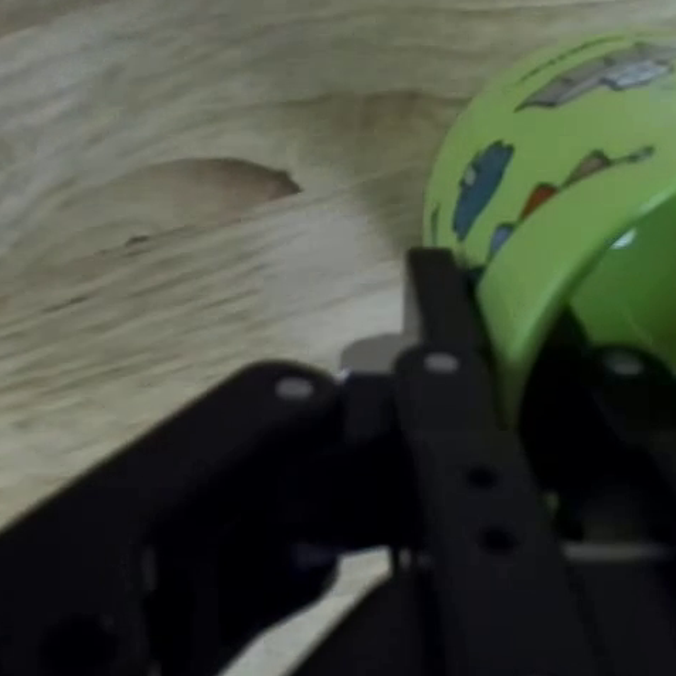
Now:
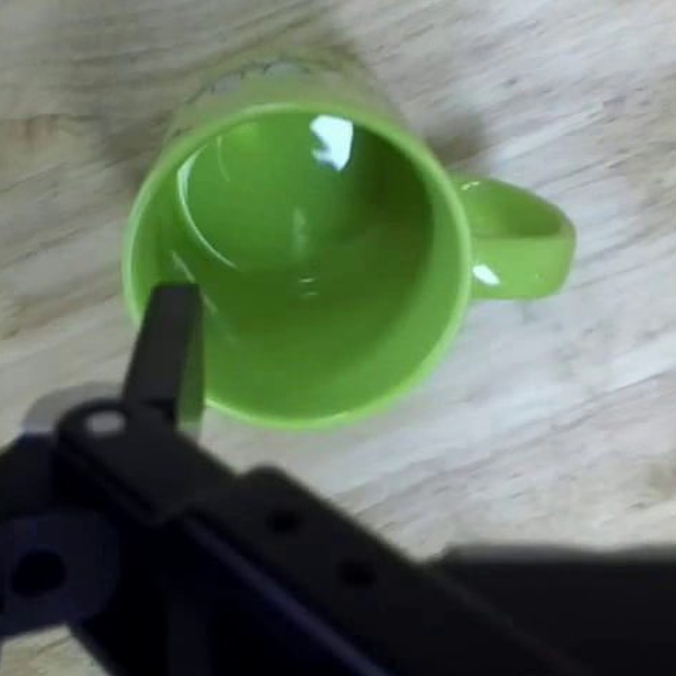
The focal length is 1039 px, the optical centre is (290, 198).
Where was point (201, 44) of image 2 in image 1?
[661, 3]
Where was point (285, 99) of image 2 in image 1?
moved
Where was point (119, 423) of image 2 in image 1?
on the gripper
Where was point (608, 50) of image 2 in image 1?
out of view
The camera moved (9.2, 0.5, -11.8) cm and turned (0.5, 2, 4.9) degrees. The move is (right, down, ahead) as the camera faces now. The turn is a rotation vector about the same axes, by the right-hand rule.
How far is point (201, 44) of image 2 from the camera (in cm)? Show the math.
In image 1: (661, 3)
Lens distortion: small
Corrected for the turn = (661, 3) rotated by (-0.5, -2, -4.9) degrees = (603, -14)
Shift in x = 603 − 201 = 402 px
Pixels from centre = 603 − 290 = 313 px
Depth = (focal length × move right − pixels from centre × move ahead) ÷ shift = (1039 × 9.2 − 313 × (-11.8)) ÷ 402 = (9558.8 − (-3693.4)) ÷ 402 = 13252.2 ÷ 402 = 33.0 cm
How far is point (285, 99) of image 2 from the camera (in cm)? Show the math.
In image 1: it moved, so can't triangulate
Depth ≈ 24.8 cm
